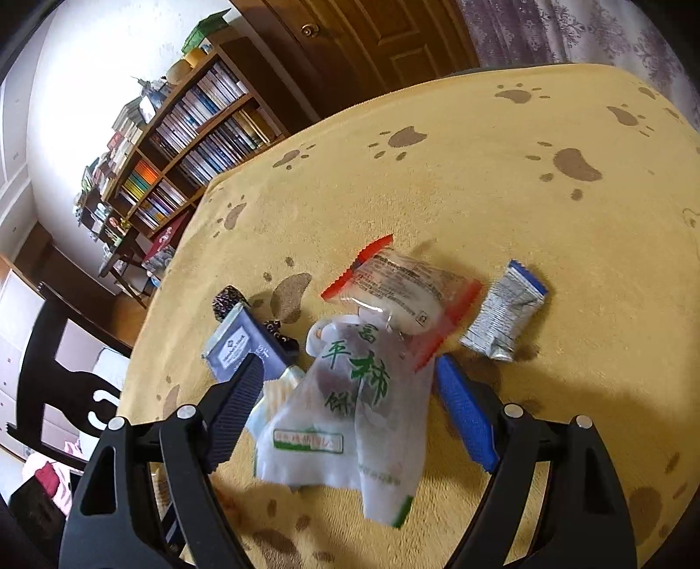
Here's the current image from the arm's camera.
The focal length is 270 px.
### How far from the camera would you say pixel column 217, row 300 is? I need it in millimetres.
Around 198mm

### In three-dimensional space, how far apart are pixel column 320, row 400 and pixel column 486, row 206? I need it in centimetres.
Around 15.6cm

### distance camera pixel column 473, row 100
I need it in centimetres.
Around 22.5cm

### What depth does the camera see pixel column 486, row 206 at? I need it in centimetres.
Around 15.8cm

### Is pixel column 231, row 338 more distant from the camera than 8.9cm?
Yes

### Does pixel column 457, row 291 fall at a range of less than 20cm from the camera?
Yes

